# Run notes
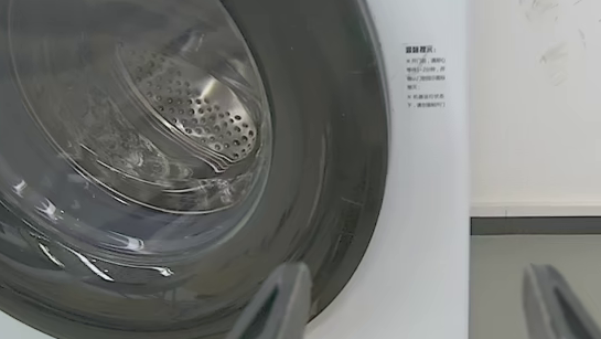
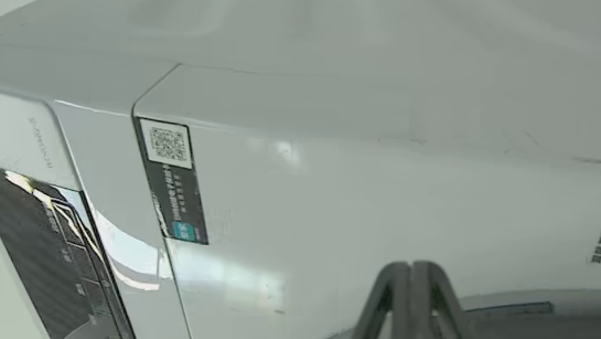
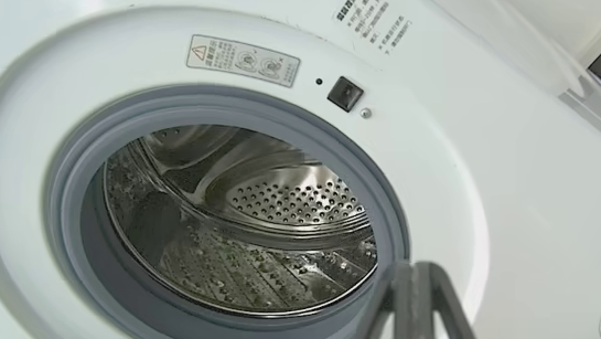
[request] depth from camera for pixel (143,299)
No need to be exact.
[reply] approx. 25 inches
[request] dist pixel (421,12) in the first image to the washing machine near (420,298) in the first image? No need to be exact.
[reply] approx. 10 inches
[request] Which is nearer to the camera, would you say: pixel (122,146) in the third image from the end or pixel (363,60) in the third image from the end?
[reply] pixel (363,60) in the third image from the end
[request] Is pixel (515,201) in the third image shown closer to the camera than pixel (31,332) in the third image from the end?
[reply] yes
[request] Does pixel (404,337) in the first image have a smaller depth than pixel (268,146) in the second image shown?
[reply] no
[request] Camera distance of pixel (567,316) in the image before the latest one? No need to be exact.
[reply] approx. 9 inches
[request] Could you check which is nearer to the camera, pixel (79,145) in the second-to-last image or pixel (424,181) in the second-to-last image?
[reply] pixel (424,181) in the second-to-last image
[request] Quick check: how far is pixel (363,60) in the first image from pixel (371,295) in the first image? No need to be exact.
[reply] approx. 9 inches
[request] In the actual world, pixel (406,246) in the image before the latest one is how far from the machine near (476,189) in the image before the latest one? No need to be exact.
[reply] approx. 2 inches
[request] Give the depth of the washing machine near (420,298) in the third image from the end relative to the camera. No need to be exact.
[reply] approx. 20 inches
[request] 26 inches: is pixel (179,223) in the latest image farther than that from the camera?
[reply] yes
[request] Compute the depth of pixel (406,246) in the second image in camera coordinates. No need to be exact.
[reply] approx. 10 inches
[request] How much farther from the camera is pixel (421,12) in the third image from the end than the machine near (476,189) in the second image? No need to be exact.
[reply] 7 inches
